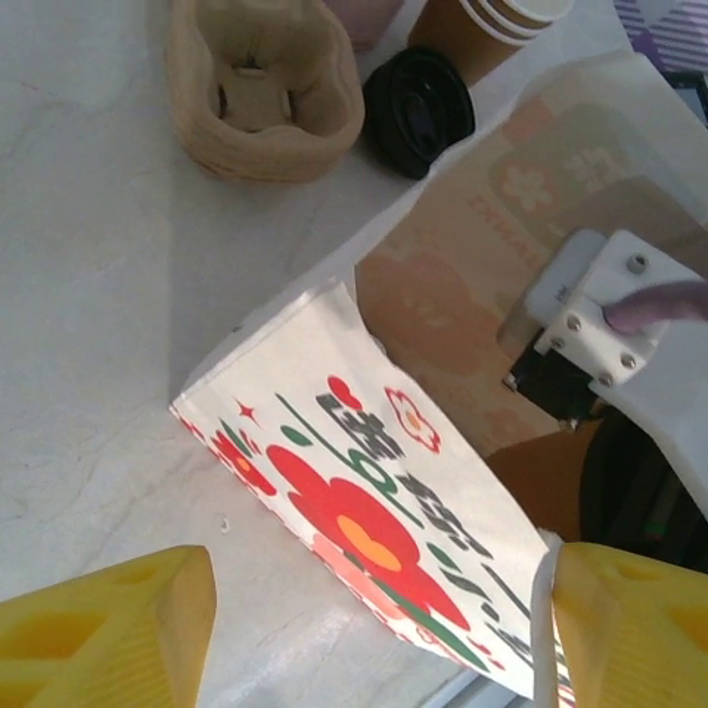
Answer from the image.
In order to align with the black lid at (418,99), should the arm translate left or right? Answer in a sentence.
Relative to the end effector, the black lid at (418,99) falls on the right.
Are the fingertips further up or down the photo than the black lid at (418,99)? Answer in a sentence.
The fingertips are further down in the photo.
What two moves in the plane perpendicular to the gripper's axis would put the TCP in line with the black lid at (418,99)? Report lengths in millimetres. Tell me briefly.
Go 31 millimetres to the right and 55 millimetres up.
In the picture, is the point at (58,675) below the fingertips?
Yes.
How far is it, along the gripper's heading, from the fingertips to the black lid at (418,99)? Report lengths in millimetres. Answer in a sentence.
Moving straight along its axis, the tool tip reaches the level of the black lid at (418,99) after 411 millimetres.
